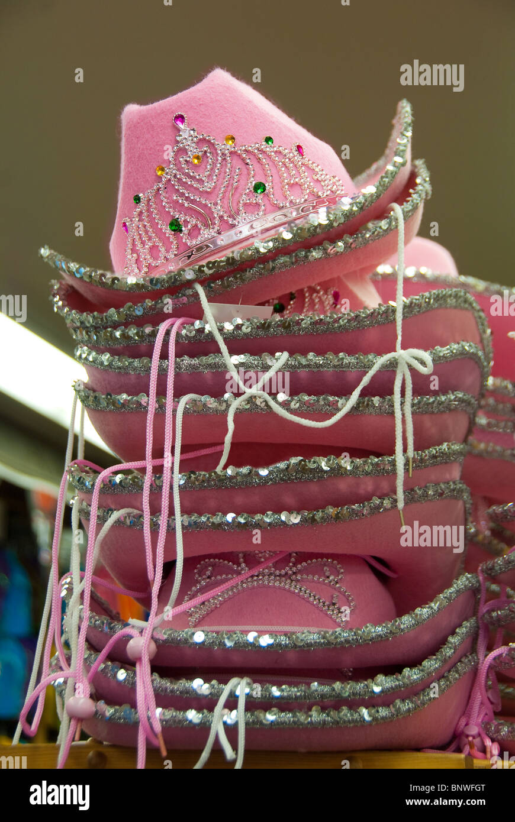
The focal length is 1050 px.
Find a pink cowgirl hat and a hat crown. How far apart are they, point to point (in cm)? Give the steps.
Pink cowgirl hat: pixel (245, 200), depth ≈ 79.3 cm
Hat crown: pixel (214, 126), depth ≈ 81.3 cm
Gap across the image ≈ 6.6 cm
Depth gap = 81.3 - 79.3 = 2.0 cm
Straight-line distance = sqrt(gap across the image^2 + depth gap^2) = sqrt(6.6^2 + 2.0^2) = 6.9 cm
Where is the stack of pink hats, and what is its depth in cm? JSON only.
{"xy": [283, 453], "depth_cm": 80.2}
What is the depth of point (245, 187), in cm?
79.7
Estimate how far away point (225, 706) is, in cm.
72.7
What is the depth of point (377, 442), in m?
0.785
